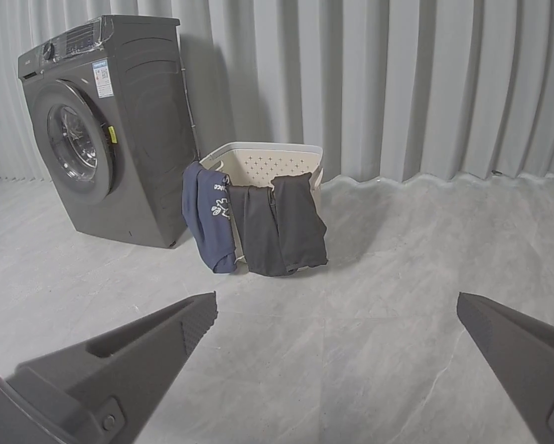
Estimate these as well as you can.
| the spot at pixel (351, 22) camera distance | 32.9 inches. |
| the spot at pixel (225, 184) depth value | 28.2 inches. |
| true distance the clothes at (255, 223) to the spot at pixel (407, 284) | 19.6 inches. |
